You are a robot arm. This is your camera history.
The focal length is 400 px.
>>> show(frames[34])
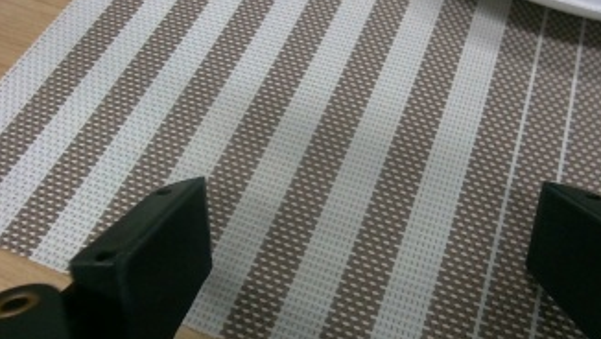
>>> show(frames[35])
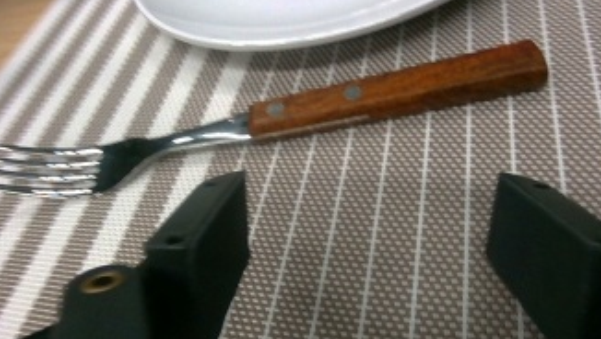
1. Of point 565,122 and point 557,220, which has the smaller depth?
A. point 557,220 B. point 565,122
A.
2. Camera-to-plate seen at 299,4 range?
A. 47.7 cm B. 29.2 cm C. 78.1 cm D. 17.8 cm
D.
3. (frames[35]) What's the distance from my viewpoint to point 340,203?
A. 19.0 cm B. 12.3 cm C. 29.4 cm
B.
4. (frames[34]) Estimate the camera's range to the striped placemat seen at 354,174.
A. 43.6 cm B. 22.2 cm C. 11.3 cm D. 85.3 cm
C.
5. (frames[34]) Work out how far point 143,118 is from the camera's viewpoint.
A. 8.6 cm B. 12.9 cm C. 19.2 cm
B.
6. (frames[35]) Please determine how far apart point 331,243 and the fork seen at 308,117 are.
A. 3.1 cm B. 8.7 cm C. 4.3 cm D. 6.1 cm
C.
